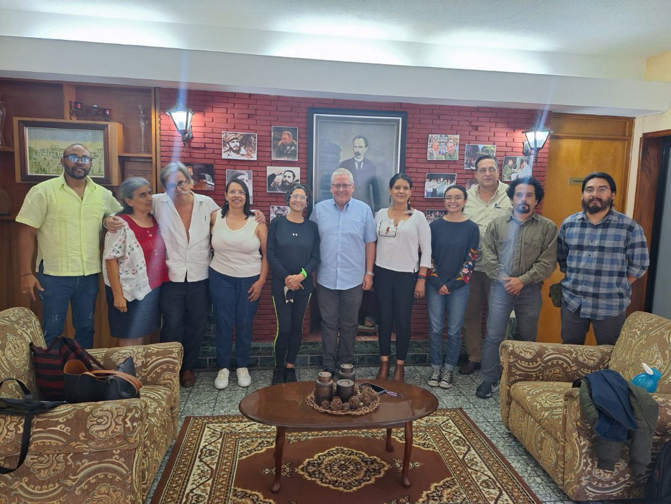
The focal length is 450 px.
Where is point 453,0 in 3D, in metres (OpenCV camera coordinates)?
(0.89, -1.88, 3.34)

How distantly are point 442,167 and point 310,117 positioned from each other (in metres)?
1.44

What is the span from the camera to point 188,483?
7.72ft

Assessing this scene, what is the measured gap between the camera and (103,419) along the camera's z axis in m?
1.83

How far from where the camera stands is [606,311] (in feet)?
9.78

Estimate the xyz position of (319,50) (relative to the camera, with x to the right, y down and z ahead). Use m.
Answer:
(-0.16, -1.90, 4.20)

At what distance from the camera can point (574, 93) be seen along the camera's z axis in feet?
14.4

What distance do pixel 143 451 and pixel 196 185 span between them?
2675mm

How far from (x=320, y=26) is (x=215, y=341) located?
9.58 ft

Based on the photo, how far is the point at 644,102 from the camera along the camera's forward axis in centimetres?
443

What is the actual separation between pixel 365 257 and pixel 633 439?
2112 mm

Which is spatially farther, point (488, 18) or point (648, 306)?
point (648, 306)

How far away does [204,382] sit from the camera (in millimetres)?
3691

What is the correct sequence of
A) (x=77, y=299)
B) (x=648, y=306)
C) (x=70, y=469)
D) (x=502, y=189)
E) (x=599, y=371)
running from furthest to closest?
(x=648, y=306) > (x=502, y=189) > (x=77, y=299) > (x=599, y=371) > (x=70, y=469)

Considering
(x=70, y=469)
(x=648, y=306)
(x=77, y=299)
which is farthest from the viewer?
(x=648, y=306)

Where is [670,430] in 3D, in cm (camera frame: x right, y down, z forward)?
(160, 86, 213)

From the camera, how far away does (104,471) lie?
1.86 meters

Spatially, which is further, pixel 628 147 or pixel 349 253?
pixel 628 147

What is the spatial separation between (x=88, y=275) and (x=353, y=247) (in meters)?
1.98

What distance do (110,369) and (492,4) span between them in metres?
3.64

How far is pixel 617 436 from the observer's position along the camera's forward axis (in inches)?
79.2

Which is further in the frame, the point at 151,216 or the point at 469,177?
the point at 469,177

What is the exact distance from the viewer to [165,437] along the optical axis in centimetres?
249
